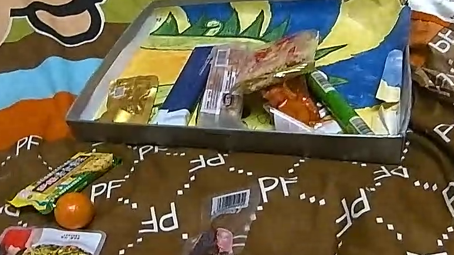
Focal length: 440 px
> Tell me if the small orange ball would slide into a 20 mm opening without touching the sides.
No
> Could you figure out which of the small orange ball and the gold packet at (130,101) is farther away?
The gold packet
